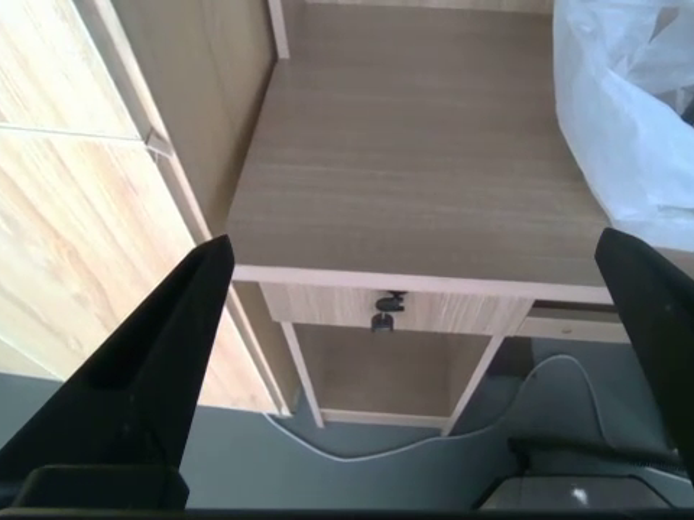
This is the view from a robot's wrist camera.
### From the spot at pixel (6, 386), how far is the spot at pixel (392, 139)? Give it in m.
1.14 meters.

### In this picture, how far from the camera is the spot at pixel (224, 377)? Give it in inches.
34 inches.

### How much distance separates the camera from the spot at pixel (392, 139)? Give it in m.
0.55 meters.

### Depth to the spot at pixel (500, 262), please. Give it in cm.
45 centimeters.

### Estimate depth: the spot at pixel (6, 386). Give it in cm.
116 centimeters.

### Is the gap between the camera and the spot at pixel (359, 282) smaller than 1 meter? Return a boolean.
True

